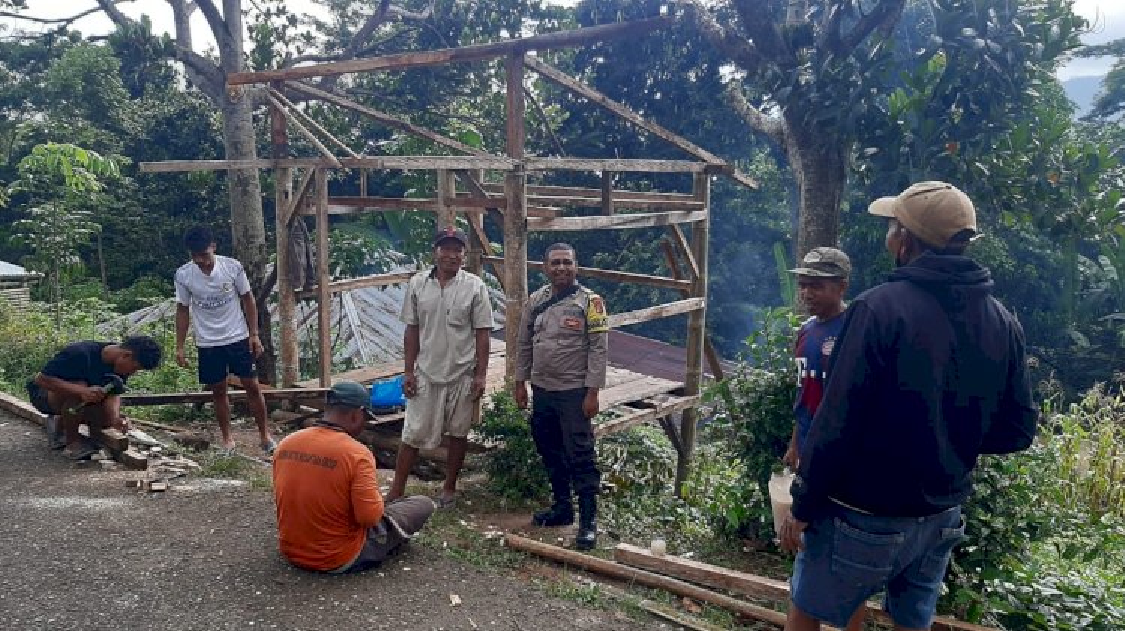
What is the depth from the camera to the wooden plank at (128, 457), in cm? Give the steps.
Opposite edges: (118, 452), (146, 469)
Physical size across the view ≈ 23.5 cm
Size in the image = sqrt((146 - 118)^2 + (469 - 452)^2) = 33 px
Focal length ≈ 850 px
Distance from the camera = focal length * physical size / size in the image = 850 * 23.5 / 33 = 605.3 cm
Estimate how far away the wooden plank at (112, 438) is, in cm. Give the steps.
Opposite edges: (97, 430), (127, 448)
Physical size across the view ≈ 25.8 cm
Size in the image = sqrt((127 - 97)^2 + (448 - 430)^2) = 35 px
Distance from the camera = focal length * physical size / size in the image = 850 * 25.8 / 35 = 626.6 cm
